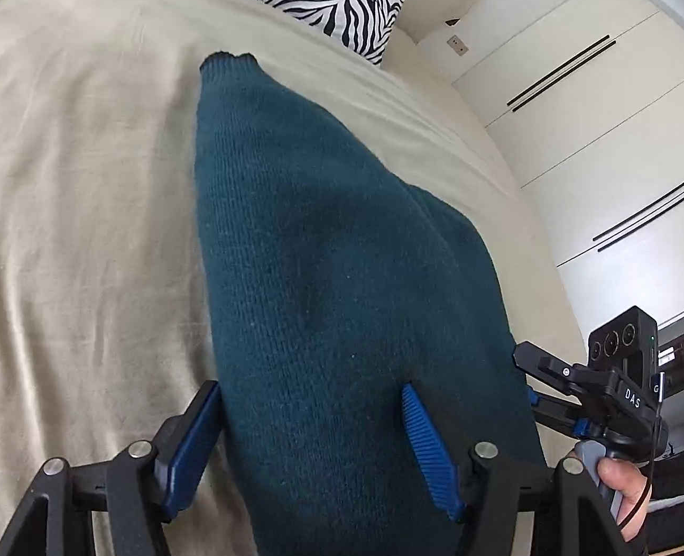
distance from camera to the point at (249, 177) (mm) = 130
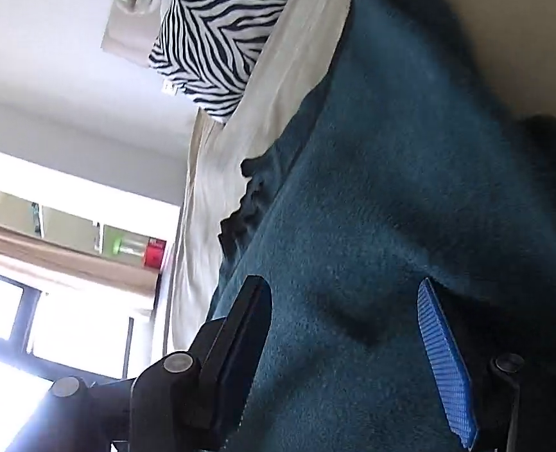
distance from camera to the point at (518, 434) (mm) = 53
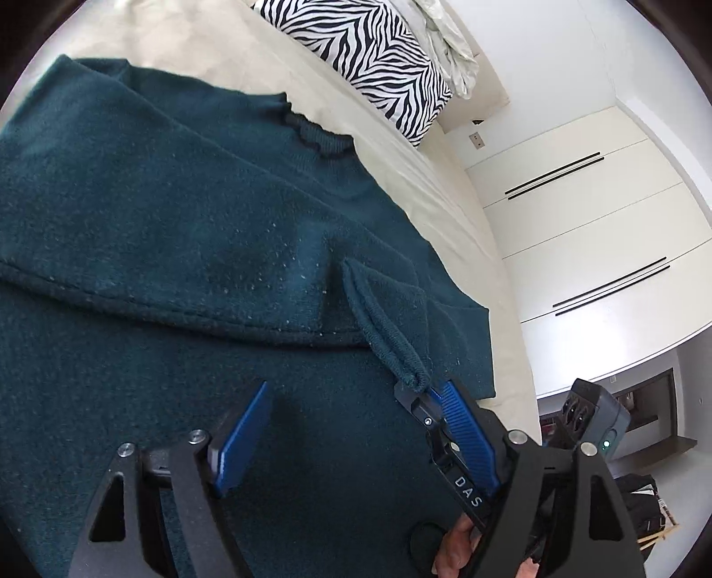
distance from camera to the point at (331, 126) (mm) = 282
